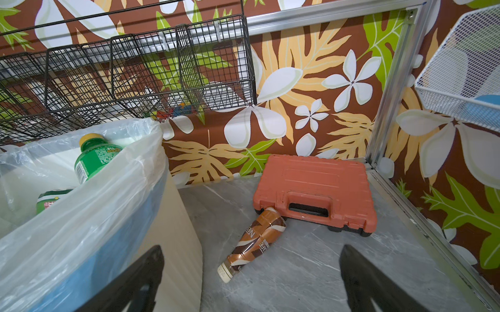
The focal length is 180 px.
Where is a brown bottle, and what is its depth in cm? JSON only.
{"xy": [266, 229], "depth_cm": 36.5}
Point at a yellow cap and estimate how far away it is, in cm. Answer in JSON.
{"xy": [91, 135], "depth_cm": 25.9}
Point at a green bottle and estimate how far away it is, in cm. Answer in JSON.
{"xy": [99, 152], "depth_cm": 22.3}
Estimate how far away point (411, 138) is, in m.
0.449
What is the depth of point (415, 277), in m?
0.316
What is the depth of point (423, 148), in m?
0.420
